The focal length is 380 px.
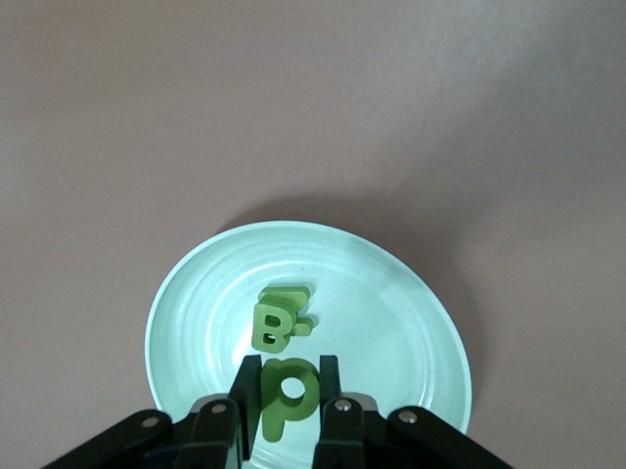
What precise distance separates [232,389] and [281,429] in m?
0.04

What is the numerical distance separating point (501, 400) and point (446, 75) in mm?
190

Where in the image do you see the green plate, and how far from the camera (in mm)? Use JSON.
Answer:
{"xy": [411, 333], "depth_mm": 220}

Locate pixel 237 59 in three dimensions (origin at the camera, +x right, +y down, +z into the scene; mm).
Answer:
(-44, -101, 215)

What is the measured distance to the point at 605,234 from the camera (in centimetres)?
19.5

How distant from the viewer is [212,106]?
0.22 meters

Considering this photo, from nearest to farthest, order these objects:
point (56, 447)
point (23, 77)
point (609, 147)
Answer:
1. point (609, 147)
2. point (23, 77)
3. point (56, 447)

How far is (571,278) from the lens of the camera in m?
0.20

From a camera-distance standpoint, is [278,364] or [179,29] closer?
[278,364]

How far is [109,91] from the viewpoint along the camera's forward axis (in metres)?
0.24

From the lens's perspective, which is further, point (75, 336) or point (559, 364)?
point (75, 336)

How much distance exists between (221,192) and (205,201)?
0.01 metres

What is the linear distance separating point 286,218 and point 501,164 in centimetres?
12.3

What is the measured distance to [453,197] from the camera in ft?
0.68

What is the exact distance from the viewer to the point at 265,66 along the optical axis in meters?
0.21

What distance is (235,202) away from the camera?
0.772ft

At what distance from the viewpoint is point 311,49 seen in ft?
0.68

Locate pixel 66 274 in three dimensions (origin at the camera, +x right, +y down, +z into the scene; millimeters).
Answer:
(-183, 28, 276)
